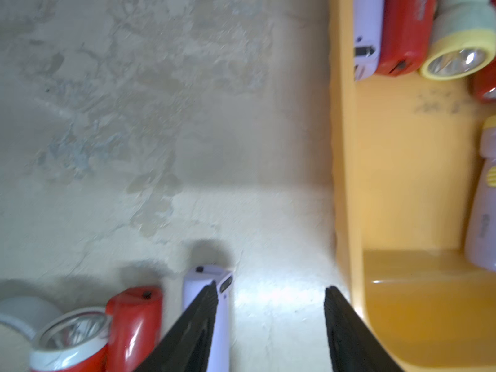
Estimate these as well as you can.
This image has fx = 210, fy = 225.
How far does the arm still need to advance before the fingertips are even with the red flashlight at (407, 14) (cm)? ~12.8 cm
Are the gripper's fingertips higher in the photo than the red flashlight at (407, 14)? no
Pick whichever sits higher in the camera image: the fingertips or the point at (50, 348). the fingertips
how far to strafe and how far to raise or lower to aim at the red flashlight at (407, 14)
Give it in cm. 10.0 cm right, 12.2 cm up
